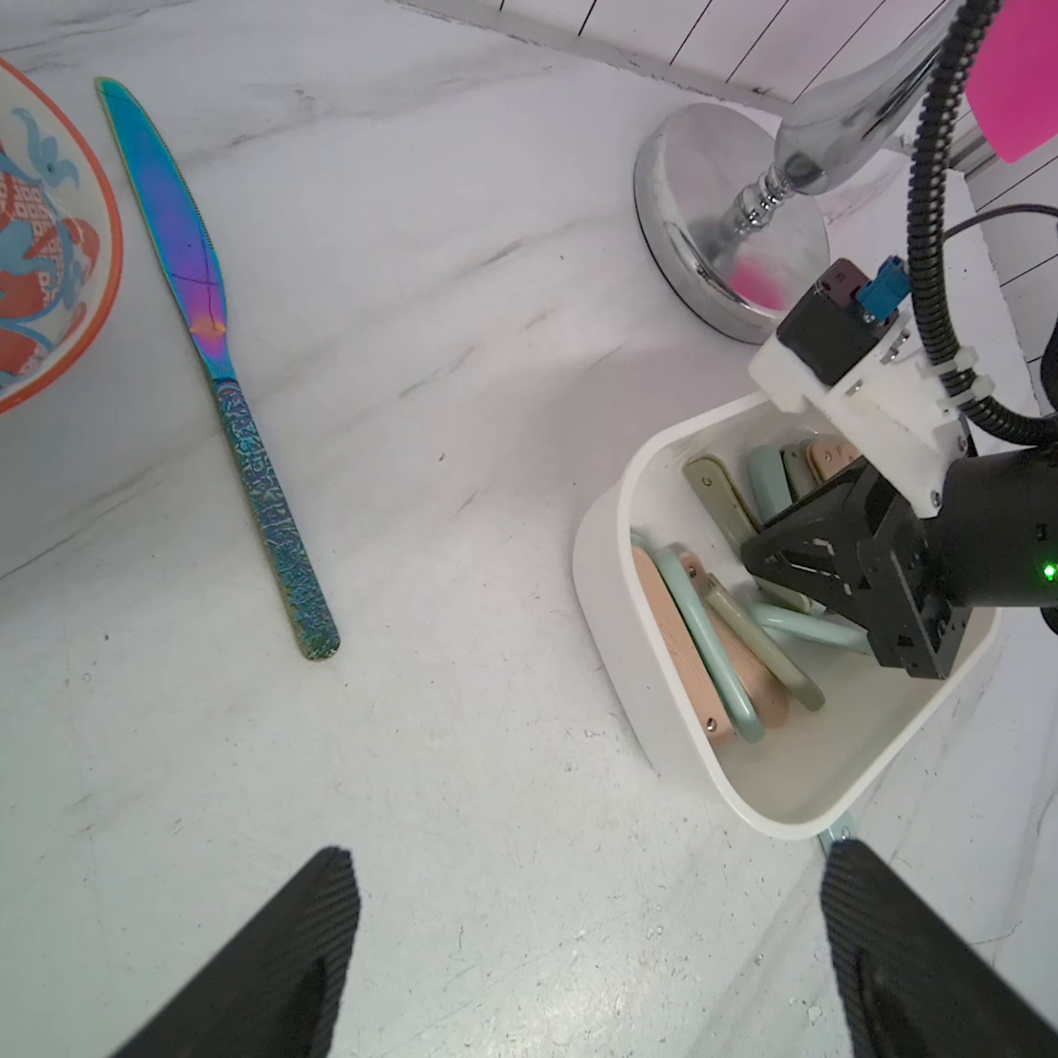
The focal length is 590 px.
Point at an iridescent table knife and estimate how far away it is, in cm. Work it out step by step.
Position in the image: (159, 185)
Endpoints: (124, 87), (332, 653)
Size in the image = √((332 − 124)² + (653 − 87)²) = 603 px
Physical size ≈ 21.9 cm
Distance = focal length × physical size ÷ size in the image = 590 × 21.9 ÷ 603 = 21.4 cm
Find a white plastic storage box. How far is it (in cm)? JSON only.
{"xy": [875, 721], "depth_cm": 28.7}
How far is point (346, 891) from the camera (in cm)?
9.1
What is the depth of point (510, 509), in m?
0.27
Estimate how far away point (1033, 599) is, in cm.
21.8
